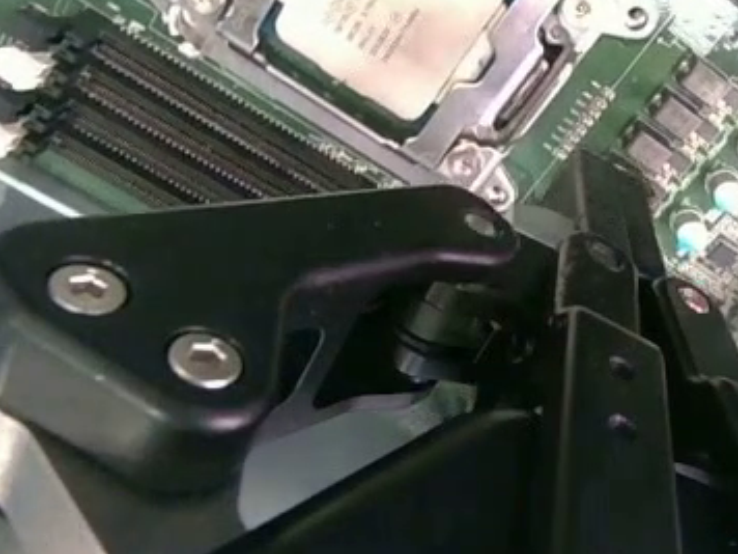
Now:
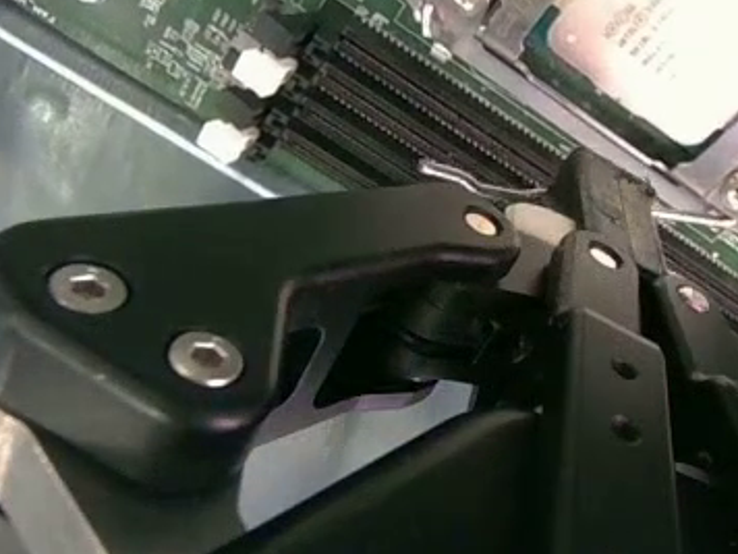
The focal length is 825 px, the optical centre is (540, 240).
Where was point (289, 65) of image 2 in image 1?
[45, 61]
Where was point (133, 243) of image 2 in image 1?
on the gripper
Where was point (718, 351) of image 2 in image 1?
on the gripper
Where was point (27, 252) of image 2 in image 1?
on the gripper
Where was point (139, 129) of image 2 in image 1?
out of view
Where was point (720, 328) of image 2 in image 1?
on the gripper
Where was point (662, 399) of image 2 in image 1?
on the gripper
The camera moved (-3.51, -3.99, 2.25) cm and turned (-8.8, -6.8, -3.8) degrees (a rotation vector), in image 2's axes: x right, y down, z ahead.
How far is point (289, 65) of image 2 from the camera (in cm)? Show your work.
Same point in image 1: (45, 61)
Lens distortion: small
With the camera's turn undone = (45, 61) rotated by (8.8, 6.8, 3.8) degrees = (167, -91)
Disparity in y = -91 − 65 = -156 px
Pixels from centre = -91 − 240 = -331 px
Depth = (focal length × move down − pixels from centre × move ahead) ÷ disparity = (825 × (-3.99) − (-331) × 2.25) ÷ (-156) = (-3291.75 − (-744.75)) ÷ (-156) = -2547 ÷ (-156) = 16.3 cm
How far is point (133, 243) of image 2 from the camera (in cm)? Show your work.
Same point in image 1: it moves with the camera, so can't triangulate
Depth ≈ 8.0 cm
